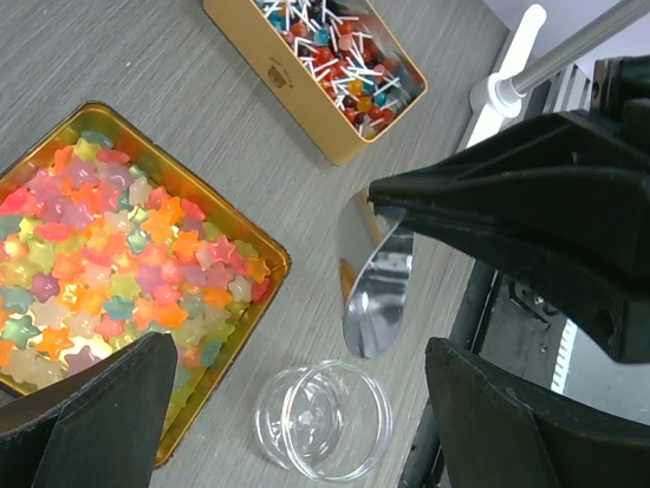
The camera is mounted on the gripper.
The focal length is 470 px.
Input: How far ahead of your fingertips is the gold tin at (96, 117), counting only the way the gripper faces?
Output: about 7.7 inches
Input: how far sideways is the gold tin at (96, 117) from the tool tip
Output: 5.2 inches to the left
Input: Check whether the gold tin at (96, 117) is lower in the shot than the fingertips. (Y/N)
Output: N
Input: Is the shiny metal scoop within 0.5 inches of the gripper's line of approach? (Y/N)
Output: N
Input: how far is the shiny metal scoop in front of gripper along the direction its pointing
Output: about 1.9 inches
